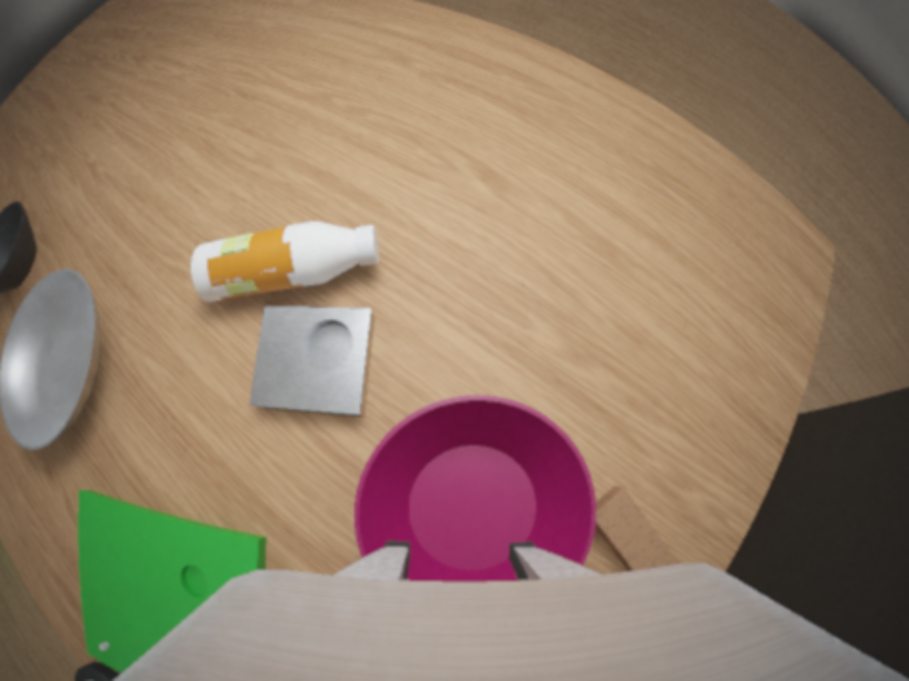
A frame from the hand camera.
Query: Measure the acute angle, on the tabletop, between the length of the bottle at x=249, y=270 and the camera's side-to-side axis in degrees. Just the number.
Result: 6
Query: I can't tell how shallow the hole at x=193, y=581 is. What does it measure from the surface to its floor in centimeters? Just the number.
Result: 0.8
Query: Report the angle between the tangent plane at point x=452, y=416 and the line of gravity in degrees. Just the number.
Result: 27
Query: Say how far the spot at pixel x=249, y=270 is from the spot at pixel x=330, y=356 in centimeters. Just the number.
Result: 9.1
